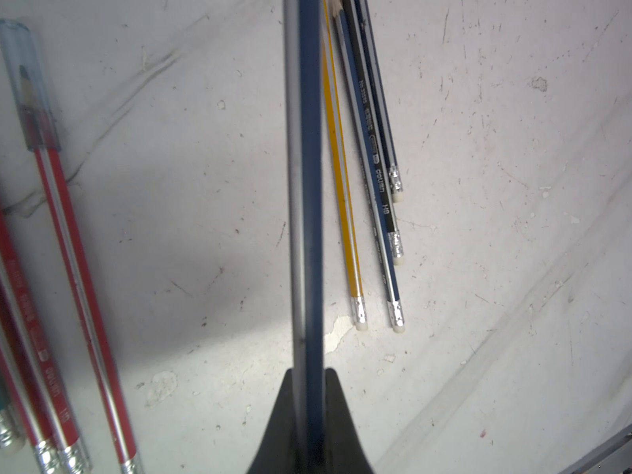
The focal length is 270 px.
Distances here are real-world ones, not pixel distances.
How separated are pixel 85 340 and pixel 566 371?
12.67 inches

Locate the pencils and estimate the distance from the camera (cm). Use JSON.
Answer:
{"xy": [380, 182], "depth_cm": 15.3}

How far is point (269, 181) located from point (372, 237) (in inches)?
2.66

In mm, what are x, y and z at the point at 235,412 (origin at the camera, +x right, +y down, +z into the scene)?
(-43, 88, 144)

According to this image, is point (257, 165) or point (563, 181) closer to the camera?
point (257, 165)

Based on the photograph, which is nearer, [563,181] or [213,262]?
[213,262]

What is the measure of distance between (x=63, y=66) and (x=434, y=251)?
0.690ft

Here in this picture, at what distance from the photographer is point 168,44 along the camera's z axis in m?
0.12

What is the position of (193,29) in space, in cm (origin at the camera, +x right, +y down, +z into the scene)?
(-5.9, -9.4, 12.7)

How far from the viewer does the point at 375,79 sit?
14.7cm

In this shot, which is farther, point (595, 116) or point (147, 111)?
point (595, 116)

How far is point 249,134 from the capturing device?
0.14 metres

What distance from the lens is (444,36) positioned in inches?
6.47

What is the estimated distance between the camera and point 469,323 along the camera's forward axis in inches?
7.22

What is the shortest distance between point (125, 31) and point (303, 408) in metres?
0.16

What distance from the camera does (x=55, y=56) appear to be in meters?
0.11

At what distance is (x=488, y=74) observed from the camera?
17.5 cm

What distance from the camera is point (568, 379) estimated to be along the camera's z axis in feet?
0.70
